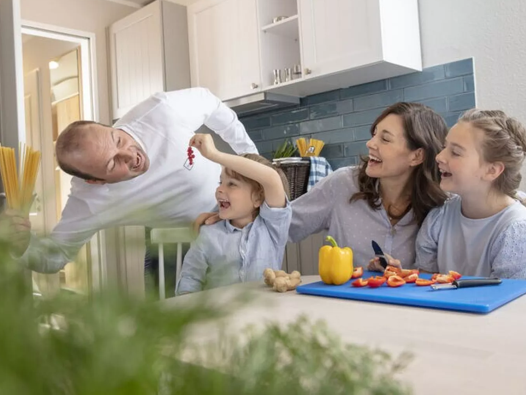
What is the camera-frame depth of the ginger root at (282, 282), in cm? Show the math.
Opposite edges: (264, 279), (301, 282)
True span across the line of sight ≈ 9.8 cm
Span in the image = √((301 − 264)² + (282 − 279)²) = 37 px
Focal length ≈ 530 px
Depth = focal length × true span / span in the image = 530 × 9.8 / 37 = 140.4 cm
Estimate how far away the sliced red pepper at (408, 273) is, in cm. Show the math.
Opposite edges: (400, 273), (419, 273)
True span across the line of sight ≈ 4.8 cm
Span in the image = 419 − 400 = 19 px
Depth = focal length × true span / span in the image = 530 × 4.8 / 19 = 133.9 cm
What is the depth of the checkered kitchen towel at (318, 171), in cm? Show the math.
Opposite edges: (310, 156), (310, 190)
True span across the line of sight ≈ 20.7 cm
Span in the image = 190 − 156 = 34 px
Depth = focal length × true span / span in the image = 530 × 20.7 / 34 = 322.7 cm
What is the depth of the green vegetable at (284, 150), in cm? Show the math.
Opposite edges: (274, 152), (297, 152)
True span across the line of sight ≈ 15.0 cm
Span in the image = 297 − 274 = 23 px
Depth = focal length × true span / span in the image = 530 × 15.0 / 23 = 345.7 cm
